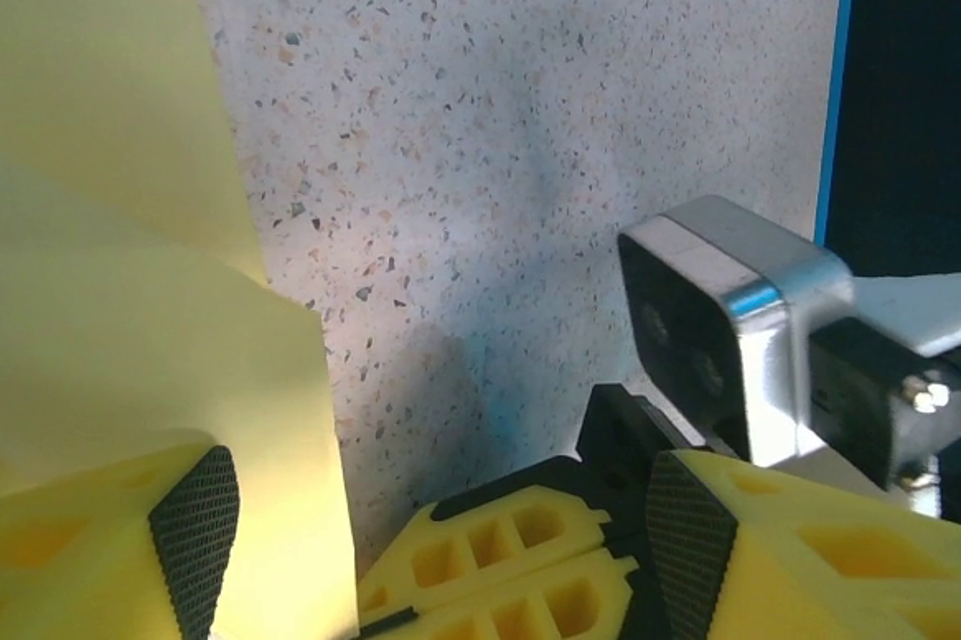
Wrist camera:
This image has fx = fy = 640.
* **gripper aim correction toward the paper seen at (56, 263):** left 52 millimeters; up 31 millimeters
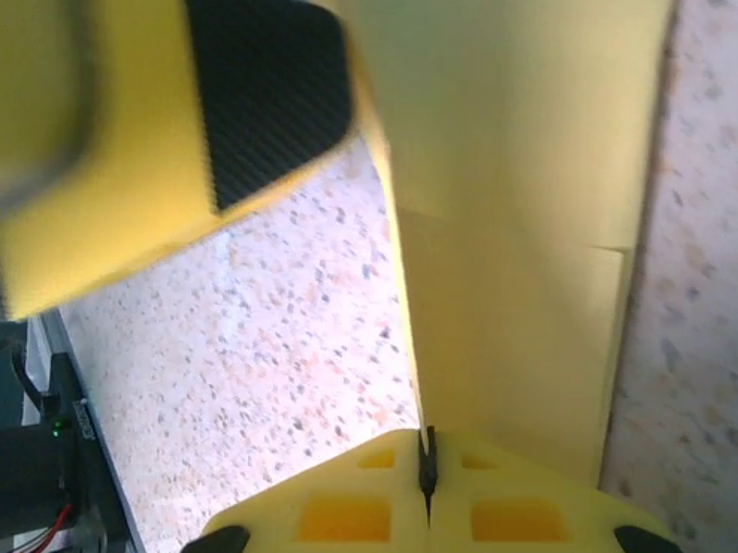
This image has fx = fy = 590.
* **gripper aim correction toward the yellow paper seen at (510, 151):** right 13 millimeters; up 43 millimeters
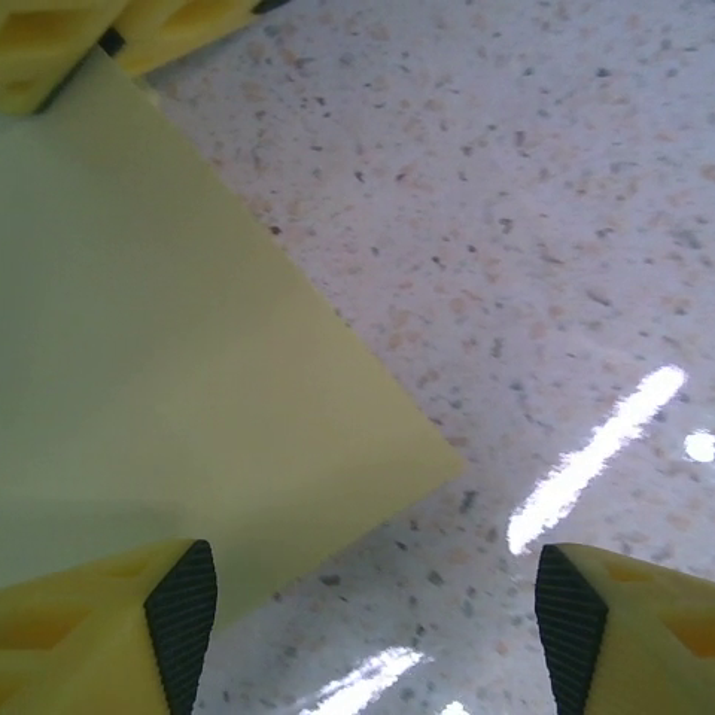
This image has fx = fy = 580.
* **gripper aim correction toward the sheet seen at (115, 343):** left 44 millimeters; up 31 millimeters
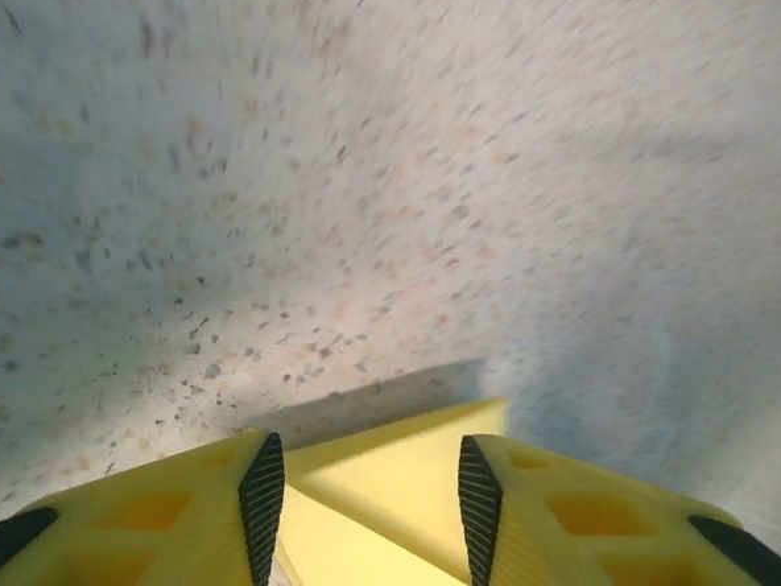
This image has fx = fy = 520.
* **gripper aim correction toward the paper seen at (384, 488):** right 4 millimeters; down 41 millimeters
